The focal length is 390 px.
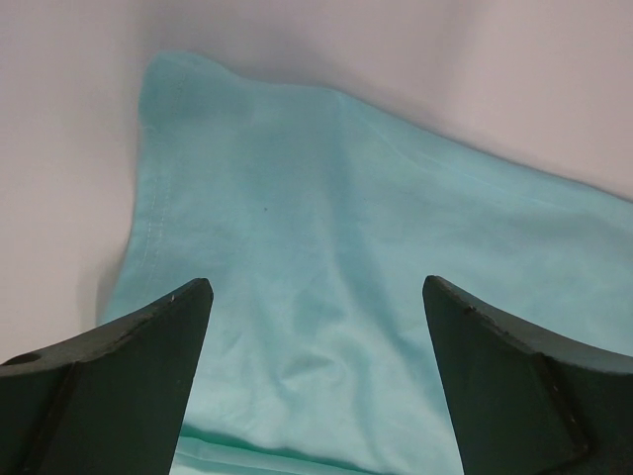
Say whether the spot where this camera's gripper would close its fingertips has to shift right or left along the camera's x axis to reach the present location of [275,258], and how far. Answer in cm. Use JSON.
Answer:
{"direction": "left", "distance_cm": 2.3}

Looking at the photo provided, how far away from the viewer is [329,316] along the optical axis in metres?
0.23

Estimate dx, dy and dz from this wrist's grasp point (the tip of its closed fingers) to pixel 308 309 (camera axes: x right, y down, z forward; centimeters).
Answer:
(-0.5, 2.3, 8.2)

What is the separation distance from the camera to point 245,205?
203mm

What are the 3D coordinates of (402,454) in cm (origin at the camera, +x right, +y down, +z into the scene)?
(6.3, 16.4, 29.4)

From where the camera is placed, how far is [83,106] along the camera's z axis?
0.18m

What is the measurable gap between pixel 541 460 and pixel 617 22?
214 mm

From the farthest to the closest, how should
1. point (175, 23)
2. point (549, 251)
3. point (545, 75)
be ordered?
1. point (549, 251)
2. point (545, 75)
3. point (175, 23)

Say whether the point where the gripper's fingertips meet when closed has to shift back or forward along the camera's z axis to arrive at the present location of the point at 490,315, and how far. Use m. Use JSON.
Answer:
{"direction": "back", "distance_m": 0.047}

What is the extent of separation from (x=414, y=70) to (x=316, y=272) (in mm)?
118

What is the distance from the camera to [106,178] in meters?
0.19

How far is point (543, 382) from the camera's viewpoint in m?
0.07

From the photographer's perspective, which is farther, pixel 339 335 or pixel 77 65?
pixel 339 335

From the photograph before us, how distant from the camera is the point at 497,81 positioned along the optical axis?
0.633 feet

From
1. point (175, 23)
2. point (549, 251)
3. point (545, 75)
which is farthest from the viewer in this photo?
point (549, 251)

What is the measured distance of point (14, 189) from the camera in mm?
187

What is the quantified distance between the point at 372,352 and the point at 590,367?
0.19 metres

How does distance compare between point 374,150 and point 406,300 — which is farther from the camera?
point 406,300

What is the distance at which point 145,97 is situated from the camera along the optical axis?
17.5 cm

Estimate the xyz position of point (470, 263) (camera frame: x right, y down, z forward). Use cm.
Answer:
(9.1, 1.4, 23.2)

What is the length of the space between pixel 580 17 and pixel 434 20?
0.238ft

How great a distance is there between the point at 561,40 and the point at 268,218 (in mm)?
171

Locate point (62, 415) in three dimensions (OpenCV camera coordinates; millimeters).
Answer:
(-43, 29, 64)

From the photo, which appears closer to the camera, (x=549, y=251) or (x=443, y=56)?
(x=443, y=56)

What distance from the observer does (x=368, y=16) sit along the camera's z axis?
0.17 meters

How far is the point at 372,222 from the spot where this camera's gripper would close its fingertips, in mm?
78

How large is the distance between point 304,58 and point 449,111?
0.08m
